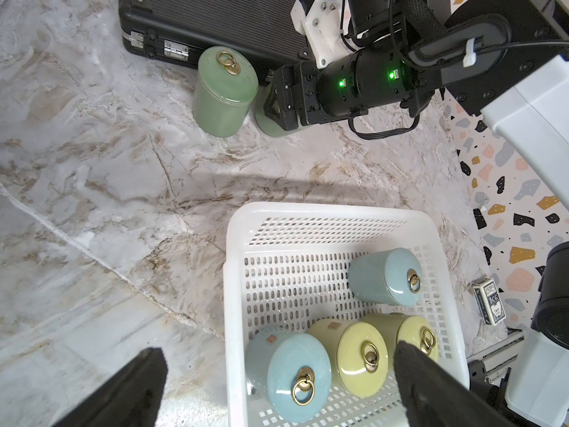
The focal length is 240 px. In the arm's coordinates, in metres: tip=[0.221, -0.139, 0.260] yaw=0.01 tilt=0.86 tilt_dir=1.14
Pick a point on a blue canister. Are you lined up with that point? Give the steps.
Blue canister: pixel (285, 359)
Going straight down, the gripper lands at: (195, 317)
Error right in the picture ≈ 0.082 m
Error up in the picture ≈ -0.036 m
Picture right, in the arm's axes = (cos(yaw), sin(yaw)) = (cos(0.01), sin(0.01)) = (1.000, 0.010)
Picture up, in the arm's axes = (-sin(yaw), cos(yaw)) = (-0.010, 1.000)
Move = error right × picture right + error up × picture up = 0.082 × (1.000, 0.010) + (-0.036) × (-0.010, 1.000) = (0.082, -0.035) m
Target = tip + move = (0.221, -0.139) + (0.082, -0.035) = (0.303, -0.174) m
Distance to move = √(0.082² + (-0.035)²) = 0.089 m
Lined up (within 0.02 m)? 0.089 ≥ 0.02, so no
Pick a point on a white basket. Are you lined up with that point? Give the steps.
White basket: pixel (294, 245)
Going straight down, the gripper lands at: (195, 317)
Error right in the picture ≈ 0.138 m
Error up in the picture ≈ 0.096 m
Picture right, in the arm's axes = (cos(yaw), sin(yaw)) = (cos(0.01), sin(0.01)) = (1.000, 0.010)
Picture up, in the arm's axes = (-sin(yaw), cos(yaw)) = (-0.010, 1.000)
Move = error right × picture right + error up × picture up = 0.138 × (1.000, 0.010) + 0.096 × (-0.010, 1.000) = (0.137, 0.097) m
Target = tip + move = (0.221, -0.139) + (0.137, 0.097) = (0.358, -0.042) m
Distance to move = √(0.137² + 0.097²) = 0.168 m
Lined up (within 0.02 m)? 0.168 ≥ 0.02, so no
